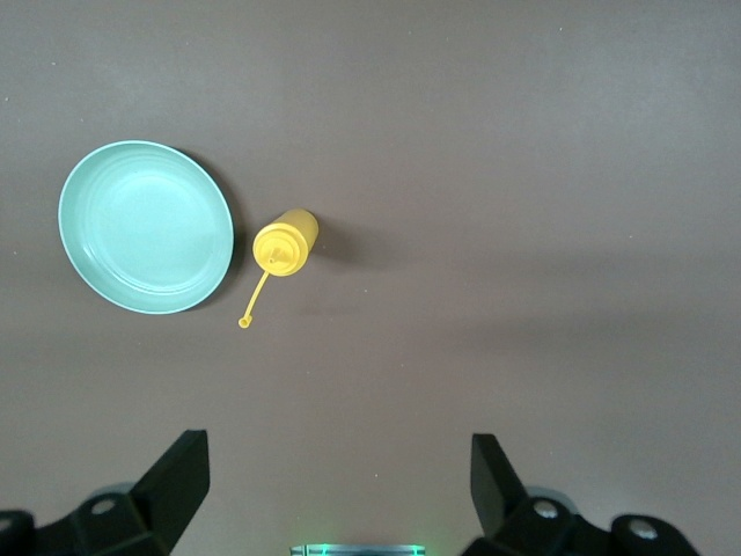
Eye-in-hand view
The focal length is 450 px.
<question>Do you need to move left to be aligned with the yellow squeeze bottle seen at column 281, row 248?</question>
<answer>Yes.</answer>
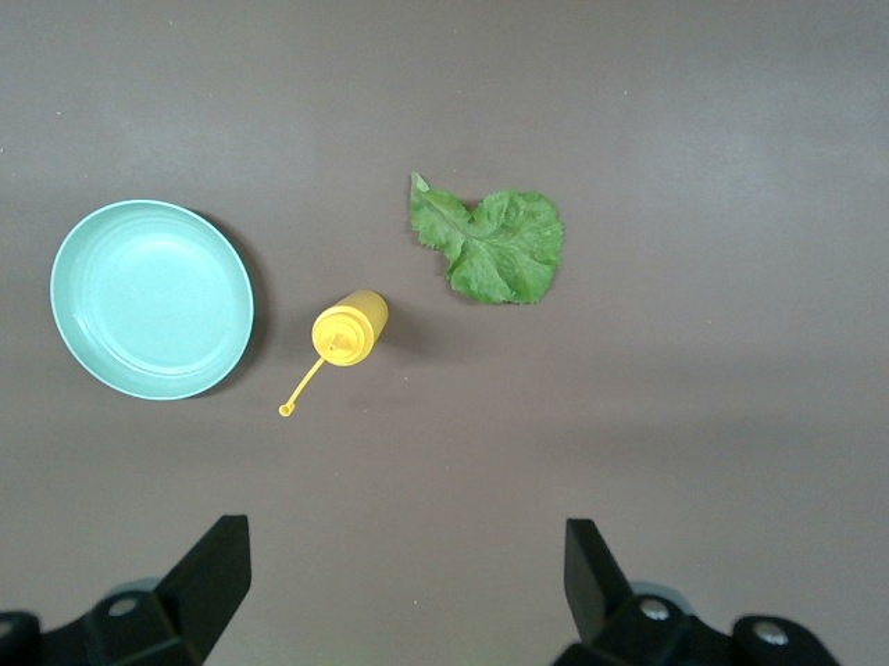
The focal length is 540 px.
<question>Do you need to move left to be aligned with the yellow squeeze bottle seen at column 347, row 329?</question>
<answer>Yes.</answer>
